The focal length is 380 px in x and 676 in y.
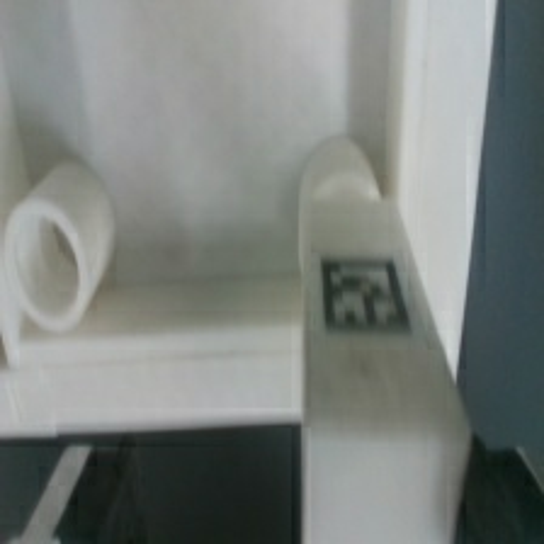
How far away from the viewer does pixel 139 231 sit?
170mm

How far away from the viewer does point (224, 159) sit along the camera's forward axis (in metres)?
0.161

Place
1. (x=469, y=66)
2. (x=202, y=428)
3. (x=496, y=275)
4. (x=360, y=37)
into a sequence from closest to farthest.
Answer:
(x=469, y=66), (x=360, y=37), (x=496, y=275), (x=202, y=428)

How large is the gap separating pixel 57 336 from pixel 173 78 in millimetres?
76

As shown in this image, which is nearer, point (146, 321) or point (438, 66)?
point (438, 66)

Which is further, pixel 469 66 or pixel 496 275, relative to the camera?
pixel 496 275

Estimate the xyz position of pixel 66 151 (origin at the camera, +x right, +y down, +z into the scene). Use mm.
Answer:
(-88, -27, 162)

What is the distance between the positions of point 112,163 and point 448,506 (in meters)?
0.144

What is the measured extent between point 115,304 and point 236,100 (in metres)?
0.073

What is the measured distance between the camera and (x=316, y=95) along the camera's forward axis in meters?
0.153

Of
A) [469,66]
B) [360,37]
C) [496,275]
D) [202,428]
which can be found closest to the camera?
[469,66]

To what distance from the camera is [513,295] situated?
0.176 meters

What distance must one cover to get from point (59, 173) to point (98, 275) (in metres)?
0.027

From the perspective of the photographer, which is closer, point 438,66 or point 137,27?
point 438,66

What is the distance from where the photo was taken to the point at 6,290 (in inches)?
5.95

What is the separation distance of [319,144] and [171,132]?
0.201 feet

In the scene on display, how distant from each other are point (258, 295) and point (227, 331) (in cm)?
1.9

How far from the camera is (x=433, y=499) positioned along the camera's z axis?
0.078m

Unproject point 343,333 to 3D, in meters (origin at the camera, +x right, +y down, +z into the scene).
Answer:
(0.016, 0.009, 0.091)

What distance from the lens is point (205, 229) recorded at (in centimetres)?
16.9

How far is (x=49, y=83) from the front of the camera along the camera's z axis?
0.155m

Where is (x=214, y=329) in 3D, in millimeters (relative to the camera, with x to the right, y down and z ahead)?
(-25, 14, 154)

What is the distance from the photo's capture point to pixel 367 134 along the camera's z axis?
0.513 ft
